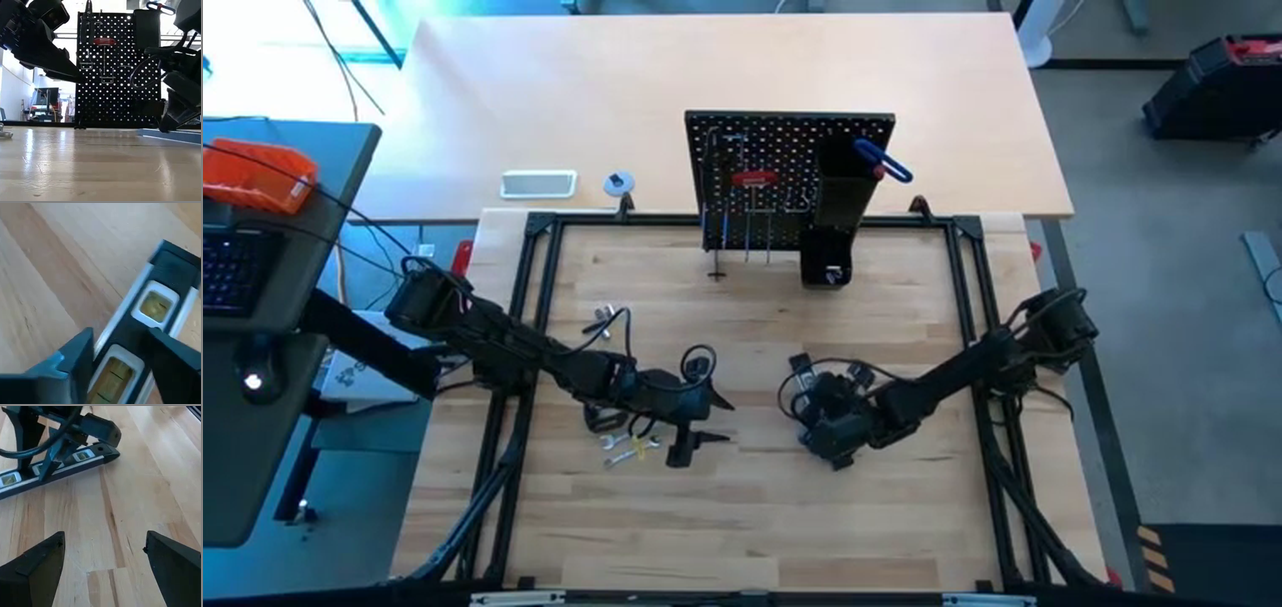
Tell me whether the black-and-silver bar near (0, 484) is left or right of the end effector. -> left
How much more forward travel do the fingers need to be level with the black-and-silver bar near (0, 484)? Roughly is fine. -> 6 inches
